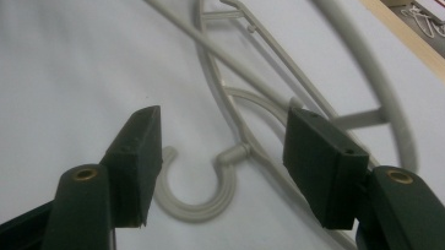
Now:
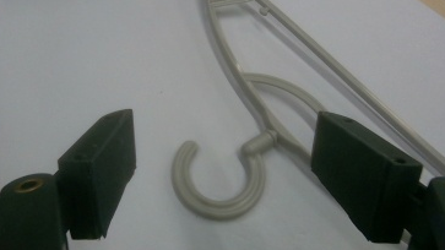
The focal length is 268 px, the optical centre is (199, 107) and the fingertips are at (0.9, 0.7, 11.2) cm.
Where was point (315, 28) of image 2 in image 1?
[296, 50]
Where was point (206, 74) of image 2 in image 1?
[191, 84]
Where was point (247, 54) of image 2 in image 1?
[231, 68]
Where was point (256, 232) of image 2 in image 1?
[223, 235]
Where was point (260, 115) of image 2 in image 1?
[237, 128]
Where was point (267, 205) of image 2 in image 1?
[234, 211]
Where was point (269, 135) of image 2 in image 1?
[242, 148]
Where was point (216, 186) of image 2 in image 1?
[190, 192]
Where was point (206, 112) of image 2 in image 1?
[187, 120]
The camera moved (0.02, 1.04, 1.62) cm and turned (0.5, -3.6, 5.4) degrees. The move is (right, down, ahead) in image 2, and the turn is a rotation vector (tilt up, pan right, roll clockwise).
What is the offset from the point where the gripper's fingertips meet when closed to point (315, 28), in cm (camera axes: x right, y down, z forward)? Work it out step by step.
Same point in image 1: (296, 50)
Lens distortion: small
Without the rotation = (296, 50) rotated by (-0.5, 3.6, -5.4) degrees = (309, 41)
Shift in y = 41 - 28 = 13 px
Pixels from centre = 41 - 107 = -66 px
Depth = (focal length * move down - pixels from centre * move ahead) / shift = (268 * 1.04 - (-66) * 1.62) / 13 = (278.72 - (-106.92)) / 13 = 385.64 / 13 = 29.7 cm
Right of the camera ~ 13.0 cm
Down from the camera ~ -8.8 cm
Offset = (right, down, depth) - fingertips = (13.0, -8.8, 29.7) - (0.9, 0.7, 11.2) = (12.1, -9.5, 18.5) cm
Between the fingers? no
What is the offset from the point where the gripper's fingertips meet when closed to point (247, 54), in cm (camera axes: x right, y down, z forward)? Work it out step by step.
Same point in image 1: (231, 68)
Lens distortion: small, but the parallax is too slight for a reliable depth
Depth ~ 26.6 cm
Right of the camera = (x - centre x) * depth / focal length = (247 - 199) * 26.6 / 268 = 4.8 cm
Down from the camera = (y - centre y) * depth / focal length = (54 - 107) * 26.6 / 268 = -5.3 cm
Offset = (right, down, depth) - fingertips = (4.8, -5.3, 26.6) - (0.9, 0.7, 11.2) = (3.9, -6.0, 15.4) cm
Between the fingers? no
